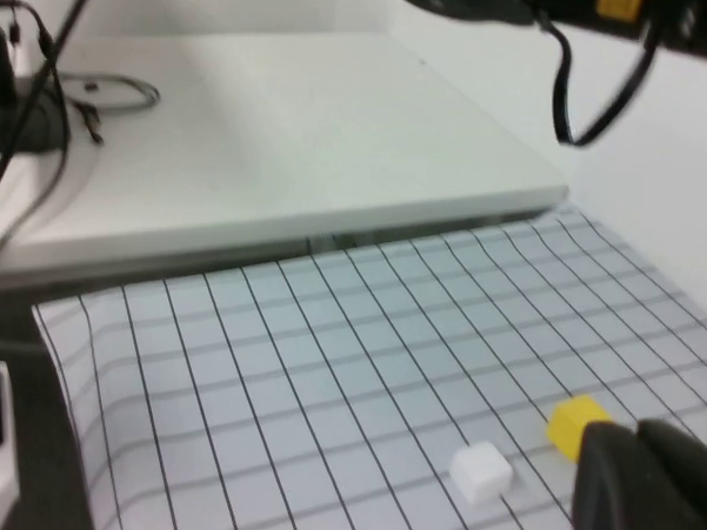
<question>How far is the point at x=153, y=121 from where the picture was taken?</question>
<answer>95.5 cm</answer>
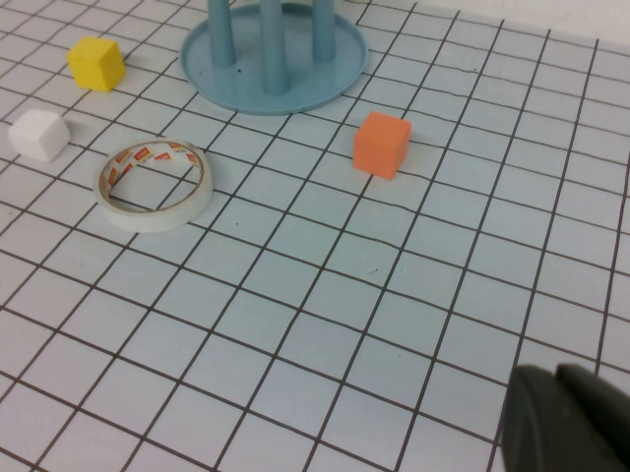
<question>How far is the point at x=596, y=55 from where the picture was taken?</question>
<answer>60.1 cm</answer>
